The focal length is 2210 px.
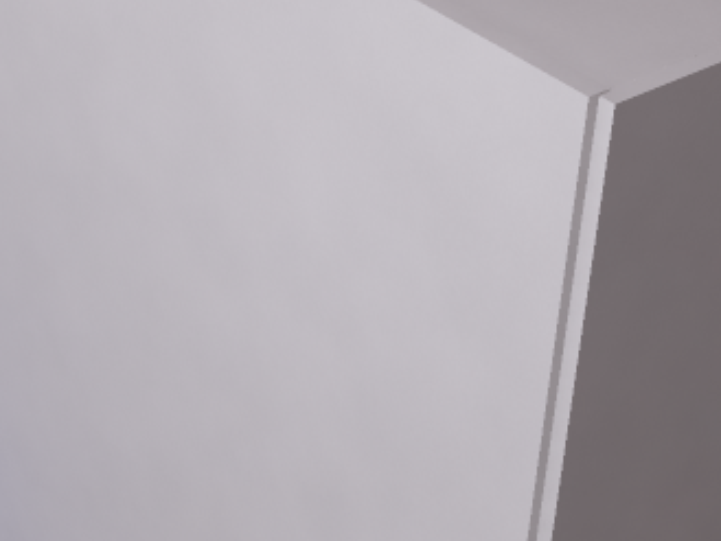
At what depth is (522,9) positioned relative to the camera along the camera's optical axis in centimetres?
38.1

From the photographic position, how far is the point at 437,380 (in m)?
0.411

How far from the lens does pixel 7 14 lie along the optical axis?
1.609 ft

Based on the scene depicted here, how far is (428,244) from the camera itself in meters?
0.400

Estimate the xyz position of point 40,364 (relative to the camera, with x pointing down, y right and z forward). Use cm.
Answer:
(2.3, -7.7, 53.3)

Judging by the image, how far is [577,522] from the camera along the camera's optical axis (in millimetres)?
408

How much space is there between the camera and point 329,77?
40.6 cm

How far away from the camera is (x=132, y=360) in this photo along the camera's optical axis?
1.631 ft

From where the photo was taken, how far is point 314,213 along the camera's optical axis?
42.4 centimetres

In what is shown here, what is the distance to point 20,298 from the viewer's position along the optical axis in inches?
20.85
